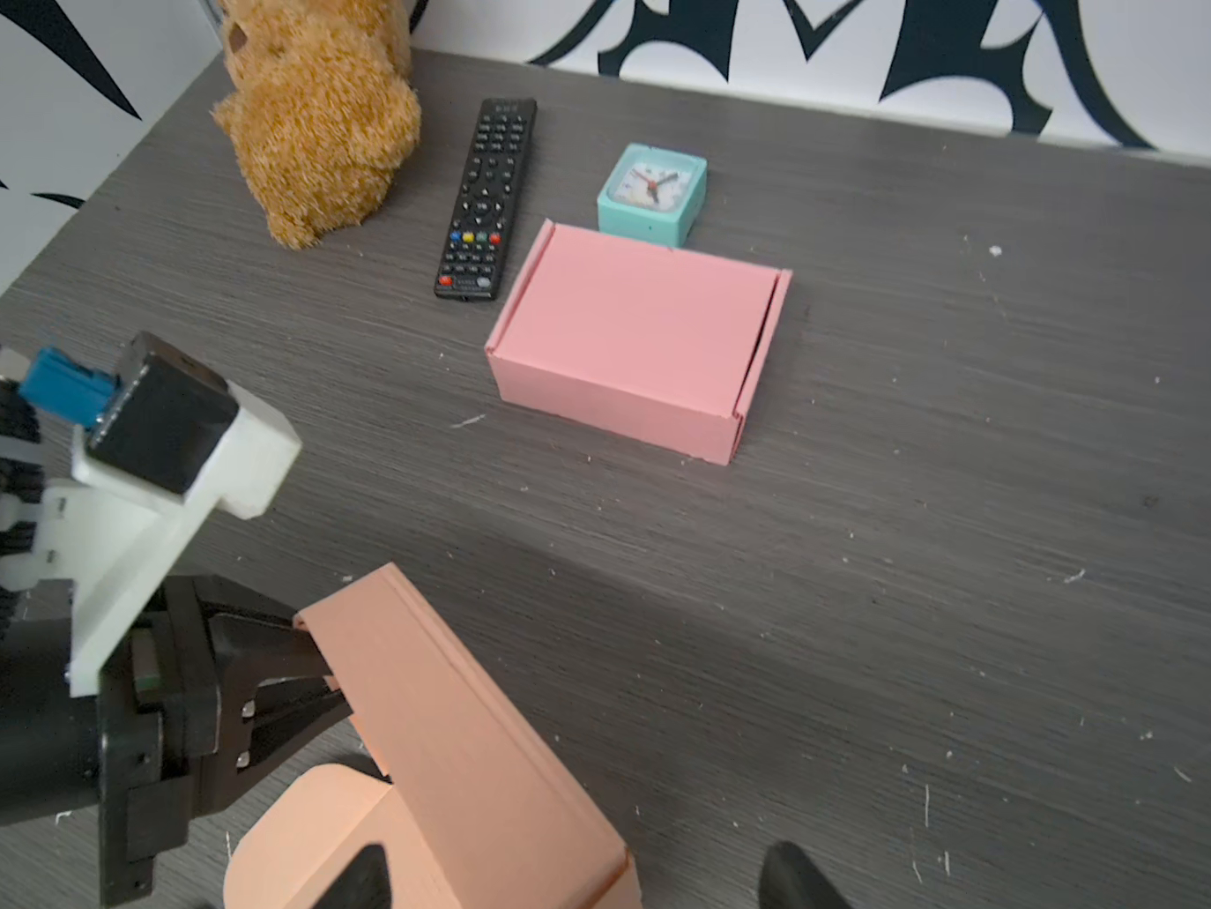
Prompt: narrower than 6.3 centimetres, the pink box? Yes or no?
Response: no

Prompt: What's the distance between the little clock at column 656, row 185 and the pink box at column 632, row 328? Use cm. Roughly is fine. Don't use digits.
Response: thirteen centimetres

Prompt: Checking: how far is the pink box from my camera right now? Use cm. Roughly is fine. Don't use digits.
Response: thirty-four centimetres

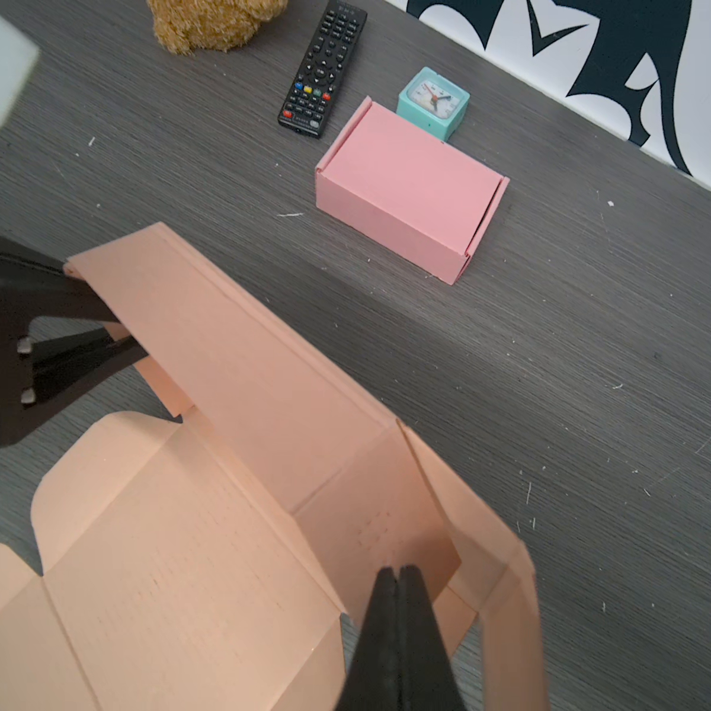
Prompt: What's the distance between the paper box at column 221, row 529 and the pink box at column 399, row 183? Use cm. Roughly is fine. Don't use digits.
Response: twenty-nine centimetres

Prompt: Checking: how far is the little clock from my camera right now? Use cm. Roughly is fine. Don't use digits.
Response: forty-two centimetres

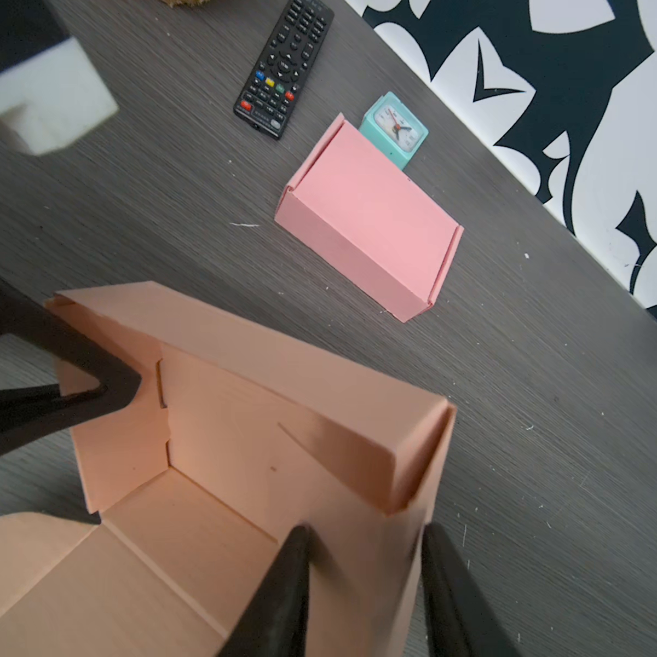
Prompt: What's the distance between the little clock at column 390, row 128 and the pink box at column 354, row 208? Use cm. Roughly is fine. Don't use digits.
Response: thirteen centimetres

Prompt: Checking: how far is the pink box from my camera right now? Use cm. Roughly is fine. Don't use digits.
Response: thirty-one centimetres

